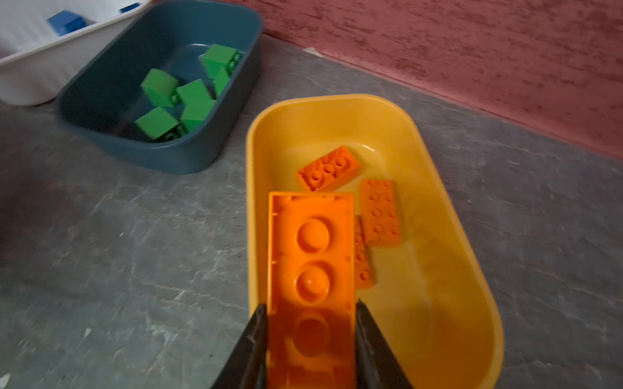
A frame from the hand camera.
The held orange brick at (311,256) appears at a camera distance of 9 cm.
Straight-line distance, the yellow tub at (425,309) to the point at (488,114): 27 cm.
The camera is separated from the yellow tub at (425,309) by 23 cm.
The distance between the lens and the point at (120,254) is 24 cm.
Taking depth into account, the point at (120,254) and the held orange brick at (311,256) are 24 cm apart.
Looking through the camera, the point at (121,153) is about 25 cm away.
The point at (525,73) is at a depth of 31 cm.
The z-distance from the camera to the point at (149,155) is 23 cm.
